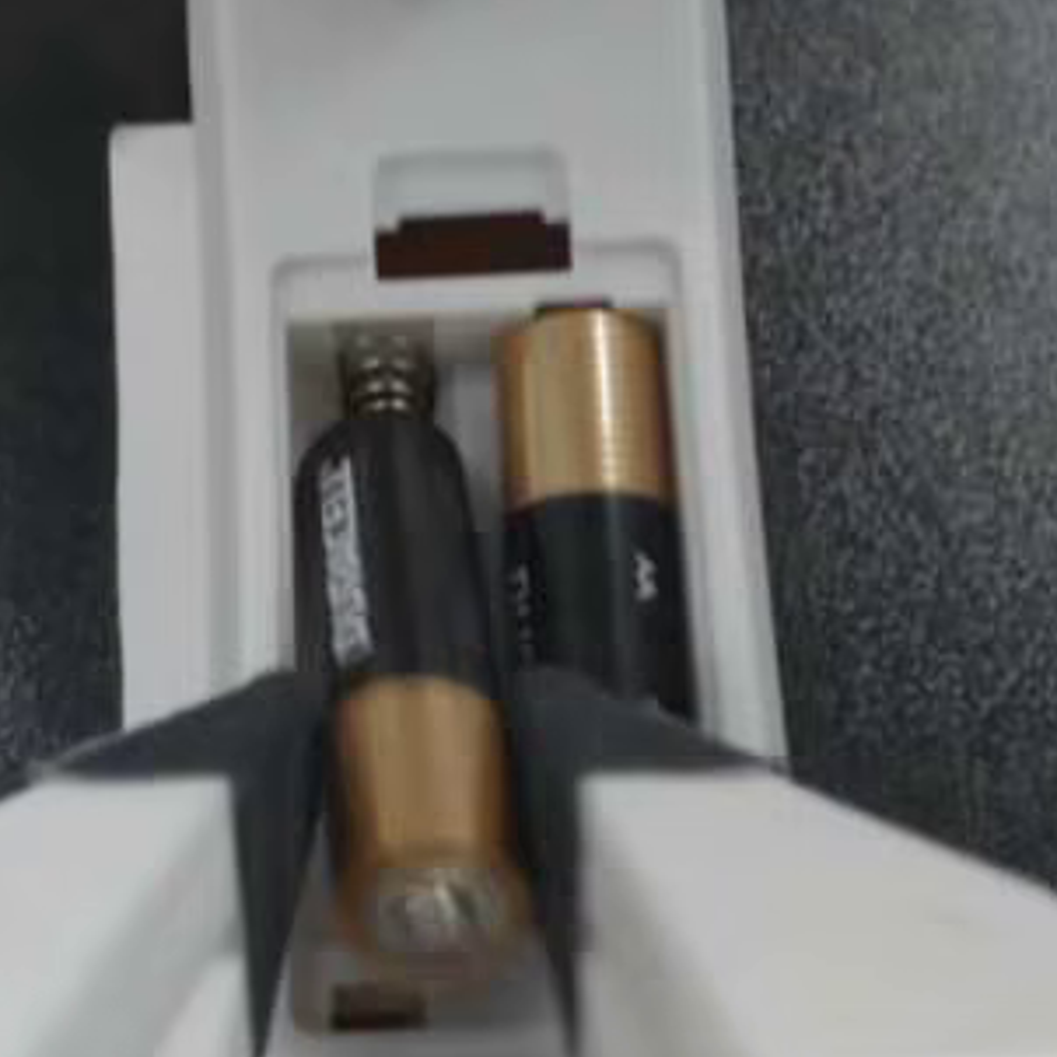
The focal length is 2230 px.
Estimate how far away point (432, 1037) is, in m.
0.158
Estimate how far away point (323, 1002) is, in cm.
15.9
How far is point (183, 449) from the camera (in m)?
0.197
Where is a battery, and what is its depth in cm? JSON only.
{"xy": [593, 505], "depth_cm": 17.3}
